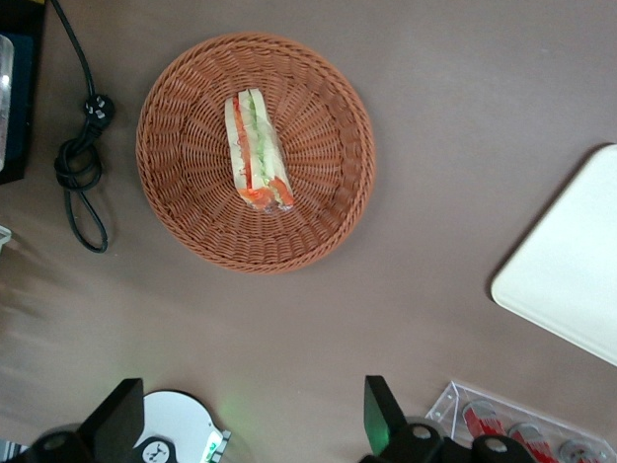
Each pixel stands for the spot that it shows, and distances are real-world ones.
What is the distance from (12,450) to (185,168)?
68.7 cm

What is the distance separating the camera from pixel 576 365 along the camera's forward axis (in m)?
0.609

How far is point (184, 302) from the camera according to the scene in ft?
1.974

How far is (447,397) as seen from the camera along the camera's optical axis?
25.17 inches

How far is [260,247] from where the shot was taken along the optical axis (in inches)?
21.04

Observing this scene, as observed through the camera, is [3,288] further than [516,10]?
Yes

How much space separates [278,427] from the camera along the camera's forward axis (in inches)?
26.78

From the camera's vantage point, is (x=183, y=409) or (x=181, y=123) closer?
(x=181, y=123)

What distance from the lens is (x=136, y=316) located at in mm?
614

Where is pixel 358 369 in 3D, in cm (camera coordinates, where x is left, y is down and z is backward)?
(-8.3, 22.9, -63.1)

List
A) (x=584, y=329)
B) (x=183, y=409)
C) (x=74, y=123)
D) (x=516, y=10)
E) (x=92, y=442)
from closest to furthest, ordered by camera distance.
(x=92, y=442)
(x=516, y=10)
(x=74, y=123)
(x=584, y=329)
(x=183, y=409)

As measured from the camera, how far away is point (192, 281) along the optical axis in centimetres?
58.9

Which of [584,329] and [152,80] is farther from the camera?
[584,329]

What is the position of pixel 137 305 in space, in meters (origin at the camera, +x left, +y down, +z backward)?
(0.272, 0.118, -0.607)

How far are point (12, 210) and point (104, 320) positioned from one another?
0.212 m

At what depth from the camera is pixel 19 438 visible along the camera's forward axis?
71.7cm

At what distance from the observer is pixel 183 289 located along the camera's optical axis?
23.39 inches

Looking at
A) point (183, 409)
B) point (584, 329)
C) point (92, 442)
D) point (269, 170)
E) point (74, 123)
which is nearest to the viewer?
point (92, 442)

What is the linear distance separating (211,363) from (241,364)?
0.050m

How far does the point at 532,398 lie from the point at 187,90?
713 millimetres

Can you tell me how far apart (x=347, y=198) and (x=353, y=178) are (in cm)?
2.7

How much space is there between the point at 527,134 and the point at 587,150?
0.271ft

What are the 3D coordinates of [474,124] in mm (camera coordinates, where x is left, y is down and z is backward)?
(-213, -137, -491)
